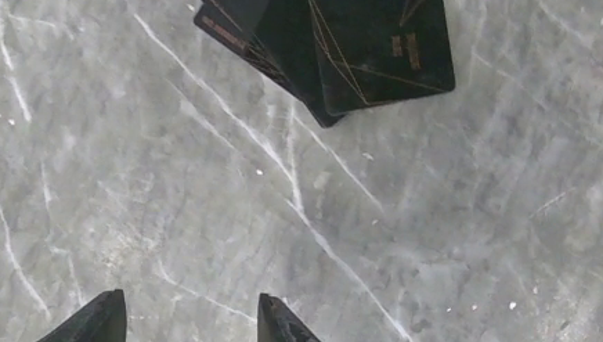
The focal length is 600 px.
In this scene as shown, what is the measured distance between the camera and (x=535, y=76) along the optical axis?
271 millimetres

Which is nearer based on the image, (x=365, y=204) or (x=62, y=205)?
(x=365, y=204)

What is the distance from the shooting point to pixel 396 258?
275mm

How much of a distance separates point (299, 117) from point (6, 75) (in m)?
0.16

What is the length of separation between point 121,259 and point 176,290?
0.03m

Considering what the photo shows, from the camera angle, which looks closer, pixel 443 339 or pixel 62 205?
pixel 443 339

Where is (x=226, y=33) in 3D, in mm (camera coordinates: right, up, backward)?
(-37, 64, -288)

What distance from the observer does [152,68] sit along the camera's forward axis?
11.55 inches

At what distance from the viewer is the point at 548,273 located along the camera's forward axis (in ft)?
0.88

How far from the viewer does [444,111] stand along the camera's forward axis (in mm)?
275

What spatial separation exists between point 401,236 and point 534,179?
59mm

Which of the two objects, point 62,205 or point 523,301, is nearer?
point 523,301

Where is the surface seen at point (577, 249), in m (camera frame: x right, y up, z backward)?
(0.114, -0.034, -0.266)

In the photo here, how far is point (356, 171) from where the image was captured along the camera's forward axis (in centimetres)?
27.9

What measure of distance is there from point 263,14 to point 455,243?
132 mm

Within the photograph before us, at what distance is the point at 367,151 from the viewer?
0.28 meters

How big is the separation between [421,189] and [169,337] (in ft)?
0.46

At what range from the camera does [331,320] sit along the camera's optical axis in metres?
0.28

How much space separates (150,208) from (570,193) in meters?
0.19

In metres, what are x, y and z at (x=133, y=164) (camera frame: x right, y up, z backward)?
(-0.084, 0.004, -0.293)

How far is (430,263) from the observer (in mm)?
273
